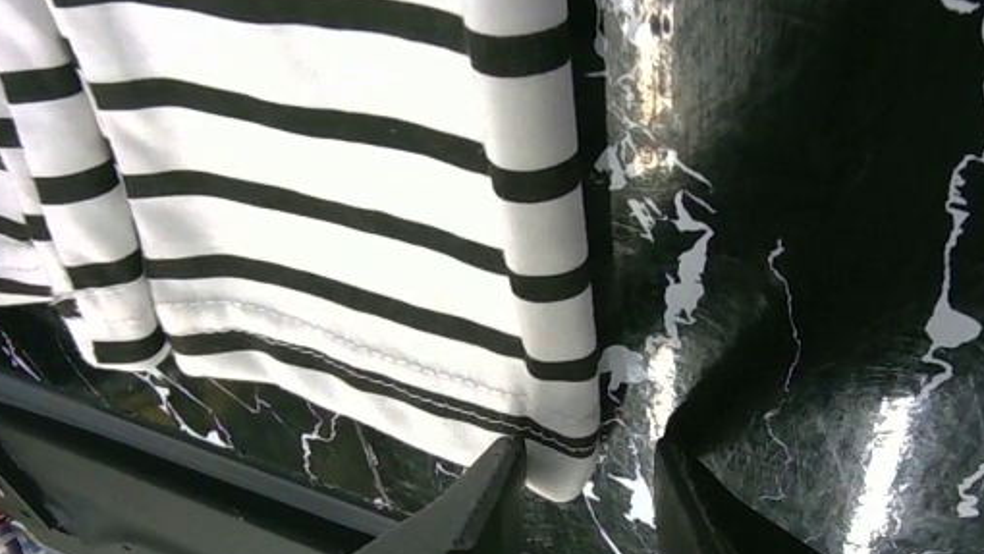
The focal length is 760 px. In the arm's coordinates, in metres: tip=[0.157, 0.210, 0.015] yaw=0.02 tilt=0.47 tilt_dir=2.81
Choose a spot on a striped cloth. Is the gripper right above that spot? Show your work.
Striped cloth: pixel (325, 72)
Spot straight below the gripper: (589, 450)
Offset right in the image ≈ -0.045 m
Offset up in the image ≈ 0.069 m
Image right, in the arm's axes = (cos(yaw), sin(yaw)) = (cos(0.02), sin(0.02)) = (1.000, 0.020)
Image up, in the arm's axes = (-sin(yaw), cos(yaw)) = (-0.020, 1.000)
Move = offset right * image right + offset up * image up = -0.045 * (1.000, 0.020) + 0.069 * (-0.020, 1.000) = (-0.046, 0.068) m
Target = tip + move = (0.157, 0.210) + (-0.046, 0.068) = (0.111, 0.278) m
Distance to move = sqrt((-0.046)^2 + 0.068^2) = 0.082 m
Lined up (within 0.02 m)? 0.082 >= 0.02, so no
